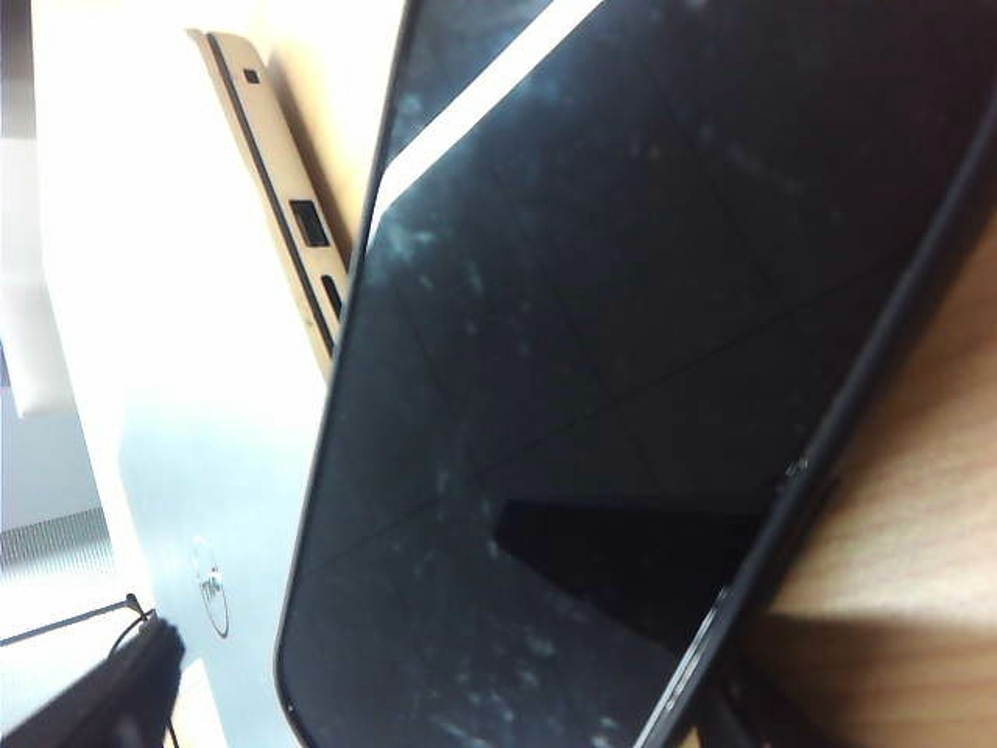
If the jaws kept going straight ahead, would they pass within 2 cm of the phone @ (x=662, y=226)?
Nope
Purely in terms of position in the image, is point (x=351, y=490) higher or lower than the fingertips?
Higher
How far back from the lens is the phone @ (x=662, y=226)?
8.0 cm
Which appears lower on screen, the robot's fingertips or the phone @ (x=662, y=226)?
The robot's fingertips
